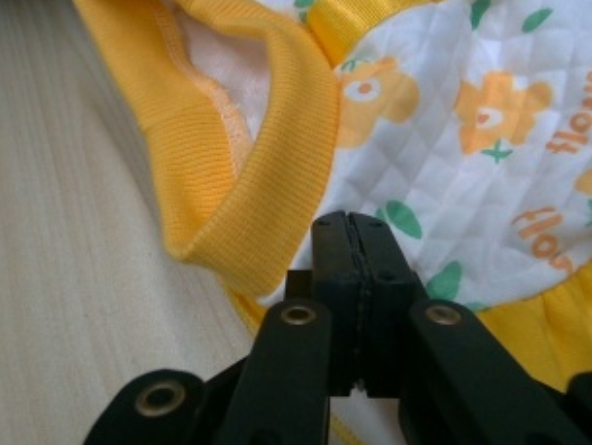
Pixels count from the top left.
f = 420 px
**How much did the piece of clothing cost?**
The photo can't show that.

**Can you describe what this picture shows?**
A black gripper is positioned over a white, flower-printed garment with yellow trim, lying on a pale wood-grain surface.

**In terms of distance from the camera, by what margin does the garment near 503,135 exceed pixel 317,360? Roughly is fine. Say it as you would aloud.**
Five centimetres

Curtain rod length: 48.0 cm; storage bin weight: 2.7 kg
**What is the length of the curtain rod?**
48.0 cm

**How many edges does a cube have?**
12 edges

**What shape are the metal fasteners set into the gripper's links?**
They are round, like small rings.

